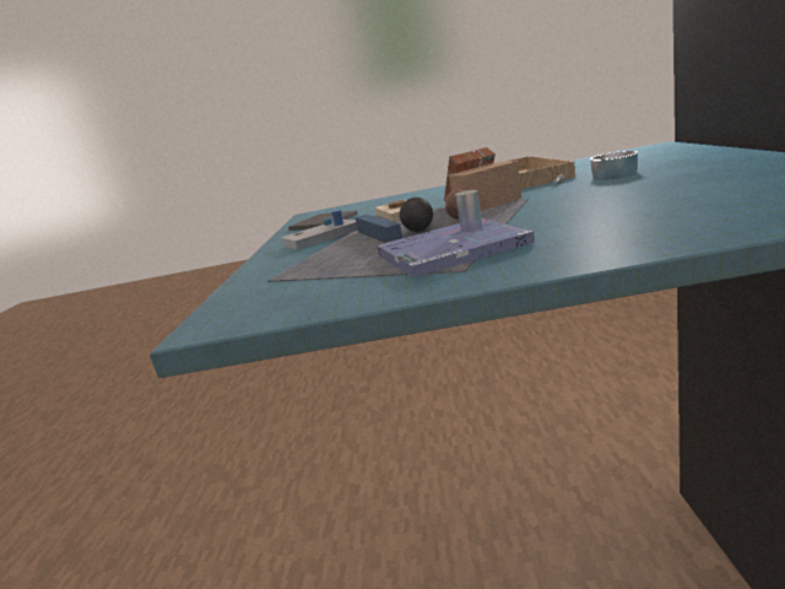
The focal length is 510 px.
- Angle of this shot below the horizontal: 19°
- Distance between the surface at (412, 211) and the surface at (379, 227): 5.1 centimetres
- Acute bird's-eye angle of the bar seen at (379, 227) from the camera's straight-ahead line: 19°
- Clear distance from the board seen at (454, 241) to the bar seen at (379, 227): 3.9 centimetres
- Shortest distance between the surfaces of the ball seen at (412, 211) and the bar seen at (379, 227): 1.5 centimetres
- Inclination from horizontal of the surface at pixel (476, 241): 2°
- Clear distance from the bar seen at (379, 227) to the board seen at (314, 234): 1.4 centimetres
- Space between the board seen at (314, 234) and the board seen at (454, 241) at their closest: 17.7 centimetres
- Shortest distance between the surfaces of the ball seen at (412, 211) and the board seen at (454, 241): 5.1 centimetres
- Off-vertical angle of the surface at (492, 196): 0°
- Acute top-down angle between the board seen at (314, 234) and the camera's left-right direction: 34°
